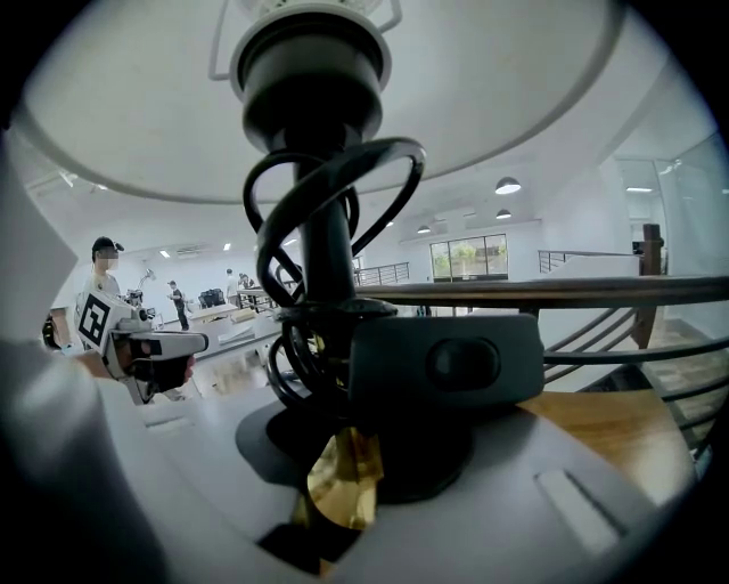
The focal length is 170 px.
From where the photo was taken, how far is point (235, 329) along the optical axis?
50.24 inches

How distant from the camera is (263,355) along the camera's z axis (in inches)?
80.71

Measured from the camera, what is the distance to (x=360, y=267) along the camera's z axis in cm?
645.0

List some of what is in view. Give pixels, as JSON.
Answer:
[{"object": "brass lamp stem", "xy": [338, 487]}]
